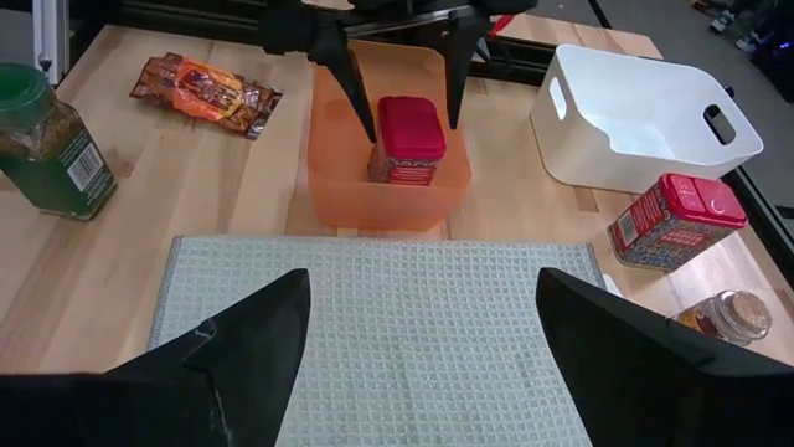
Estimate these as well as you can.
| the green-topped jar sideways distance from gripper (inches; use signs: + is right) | -9 |
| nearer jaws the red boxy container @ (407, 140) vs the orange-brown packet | red boxy container |
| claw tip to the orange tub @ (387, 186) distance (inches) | 8 |
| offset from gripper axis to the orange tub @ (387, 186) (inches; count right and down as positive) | (-1, 1) |
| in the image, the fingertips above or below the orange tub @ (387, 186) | below |
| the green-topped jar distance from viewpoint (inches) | 10 |
